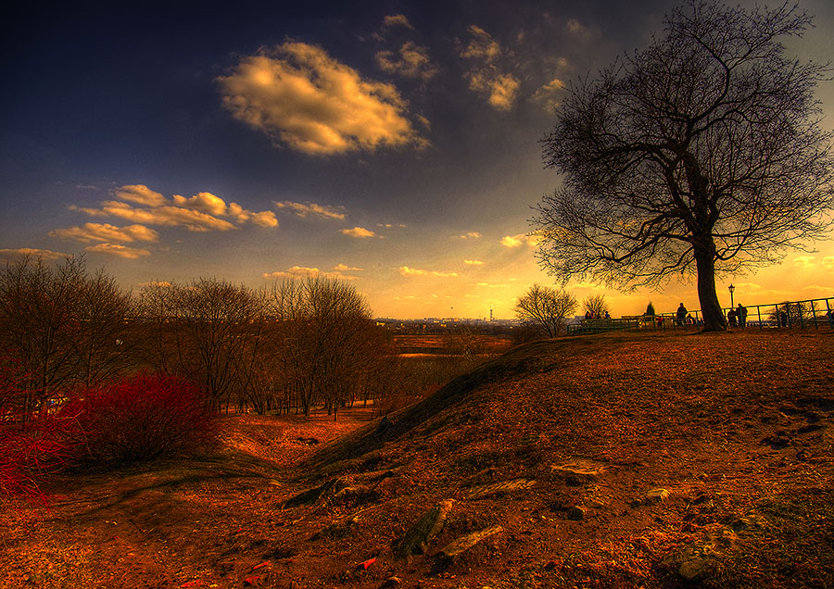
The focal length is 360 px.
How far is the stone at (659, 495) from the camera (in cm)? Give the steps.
Endpoints: (645, 494), (670, 494)
Physical size ≈ 25.4 cm
Apparent size = 670 - 645 = 25 px
Depth = focal length · physical size / apparent size = 360 · 25.4 / 25 = 365.8 cm
